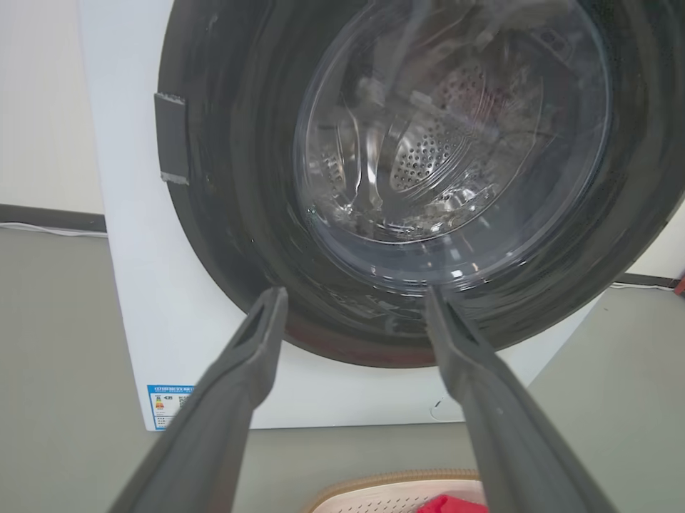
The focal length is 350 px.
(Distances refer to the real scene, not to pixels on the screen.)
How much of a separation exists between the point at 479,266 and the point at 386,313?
12.6 centimetres

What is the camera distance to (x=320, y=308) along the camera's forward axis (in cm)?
35.6

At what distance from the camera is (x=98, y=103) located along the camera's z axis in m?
0.237

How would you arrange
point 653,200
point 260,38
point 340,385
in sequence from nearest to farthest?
1. point 260,38
2. point 653,200
3. point 340,385

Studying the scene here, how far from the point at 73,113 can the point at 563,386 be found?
1.185 m

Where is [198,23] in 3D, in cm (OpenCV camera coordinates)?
(-8.7, -14.1, 20.3)

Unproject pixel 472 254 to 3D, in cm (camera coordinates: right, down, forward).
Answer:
(15.3, -0.3, 40.0)

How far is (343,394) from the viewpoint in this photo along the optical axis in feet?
1.628

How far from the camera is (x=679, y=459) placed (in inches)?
23.79

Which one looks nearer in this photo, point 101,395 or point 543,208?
point 543,208

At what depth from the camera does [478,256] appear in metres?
0.399

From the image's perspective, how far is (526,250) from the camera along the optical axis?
38.8cm

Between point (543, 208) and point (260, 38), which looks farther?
point (543, 208)

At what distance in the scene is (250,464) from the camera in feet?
1.658

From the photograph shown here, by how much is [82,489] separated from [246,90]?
533mm

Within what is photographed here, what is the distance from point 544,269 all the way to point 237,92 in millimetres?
362

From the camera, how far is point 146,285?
0.336m

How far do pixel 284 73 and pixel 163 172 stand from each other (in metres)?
0.111

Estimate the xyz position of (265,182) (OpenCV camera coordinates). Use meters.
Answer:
(-0.064, -0.062, 0.286)

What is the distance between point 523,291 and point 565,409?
44.0 cm

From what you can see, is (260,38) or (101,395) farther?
(101,395)

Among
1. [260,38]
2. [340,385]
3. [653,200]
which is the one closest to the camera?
[260,38]

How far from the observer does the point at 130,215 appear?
0.291 meters
